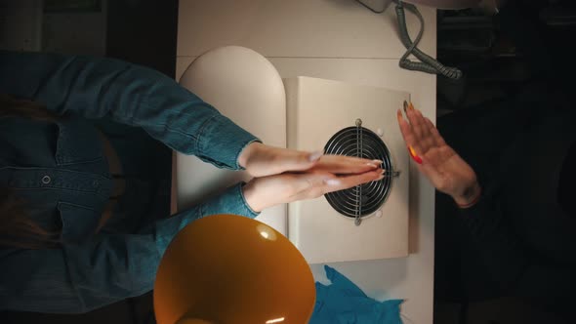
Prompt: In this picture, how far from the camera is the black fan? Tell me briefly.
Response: Looks like 595 mm.

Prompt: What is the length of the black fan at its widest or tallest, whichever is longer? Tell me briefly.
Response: Roughly 150 mm at its longest.

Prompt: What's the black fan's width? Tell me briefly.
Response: 99 mm, roughly.

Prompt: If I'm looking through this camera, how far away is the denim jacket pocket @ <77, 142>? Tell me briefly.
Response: 514 mm.

